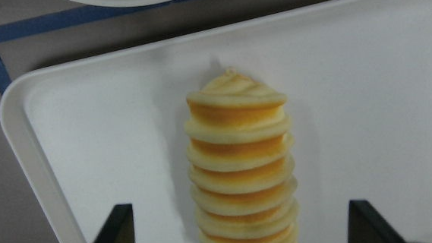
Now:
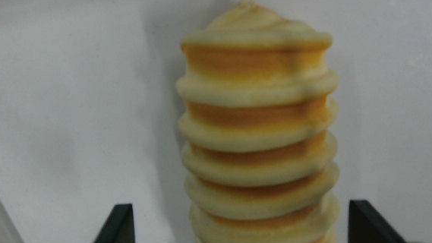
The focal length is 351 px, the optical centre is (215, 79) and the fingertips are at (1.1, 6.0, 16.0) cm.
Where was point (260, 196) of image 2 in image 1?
[238, 200]
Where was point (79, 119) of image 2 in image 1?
[119, 143]
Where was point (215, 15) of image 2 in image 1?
[209, 79]
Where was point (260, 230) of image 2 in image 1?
[239, 223]
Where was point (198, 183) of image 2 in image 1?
[198, 190]
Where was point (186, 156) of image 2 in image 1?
[190, 172]
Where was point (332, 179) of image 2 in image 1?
[291, 190]
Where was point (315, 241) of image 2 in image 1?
[280, 232]
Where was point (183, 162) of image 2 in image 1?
[188, 176]
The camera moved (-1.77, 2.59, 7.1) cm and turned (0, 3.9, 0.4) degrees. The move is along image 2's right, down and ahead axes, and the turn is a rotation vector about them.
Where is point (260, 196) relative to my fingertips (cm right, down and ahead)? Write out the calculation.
Same point in image 1: (238, 200)
Lens distortion: small
Without the rotation = (238, 200) rotated by (0, -3.9, -0.4) degrees = (215, 200)
Disparity in x = 215 - 260 = -45 px
Pixels from centre = 215 - 215 = 0 px
Depth = (focal length * move right - pixels from centre * move ahead) / disparity = (351 * (-1.77) - 0 * 7.1) / (-45) = (-621.27 - 0) / (-45) = -621.27 / (-45) = 13.8 cm
Right of the camera = (x - centre x) * depth / focal length = (260 - 215) * 13.8 / 351 = 1.8 cm
Down from the camera = (y - centre y) * depth / focal length = (196 - 79) * 13.8 / 351 = 4.6 cm
Offset = (right, down, depth) - fingertips = (1.8, 4.6, 13.8) - (1.1, 6.0, 16.0) = (0.7, -1.4, -2.2) cm
Is that point where the fingertips would close? maybe
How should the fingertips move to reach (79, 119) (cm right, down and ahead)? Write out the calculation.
Same point in image 1: (119, 143)
Lens distortion: small
Without the rotation = (119, 143) rotated by (0, -3.9, -0.4) degrees = (93, 145)
Disparity in y = 145 - 119 = 26 px
Pixels from centre = 145 - 79 = 66 px
Depth = (focal length * move down - pixels from centre * move ahead) / disparity = (351 * 2.59 - 66 * 7.1) / 26 = (909.09 - 468.6) / 26 = 440.49 / 26 = 16.9 cm
Right of the camera = (x - centre x) * depth / focal length = (79 - 215) * 16.9 / 351 = -6.5 cm
Down from the camera = (y - centre y) * depth / focal length = (119 - 79) * 16.9 / 351 = 1.9 cm
Offset = (right, down, depth) - fingertips = (-6.5, 1.9, 16.9) - (1.1, 6.0, 16.0) = (-7.6, -4.1, 0.9) cm
Is that point where the fingertips would close? no
